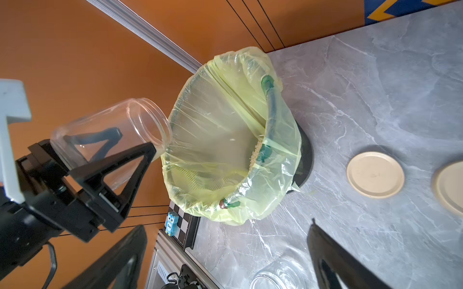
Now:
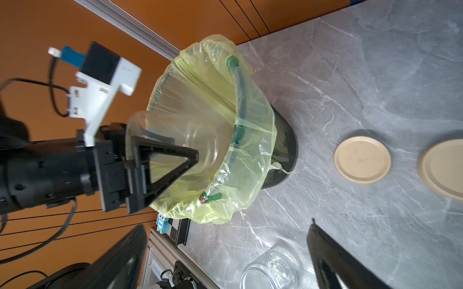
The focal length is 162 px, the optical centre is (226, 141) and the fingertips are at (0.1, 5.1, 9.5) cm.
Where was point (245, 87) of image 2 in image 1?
[276, 108]
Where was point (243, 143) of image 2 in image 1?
[268, 162]
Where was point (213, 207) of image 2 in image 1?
[230, 212]
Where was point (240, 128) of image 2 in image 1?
[267, 148]
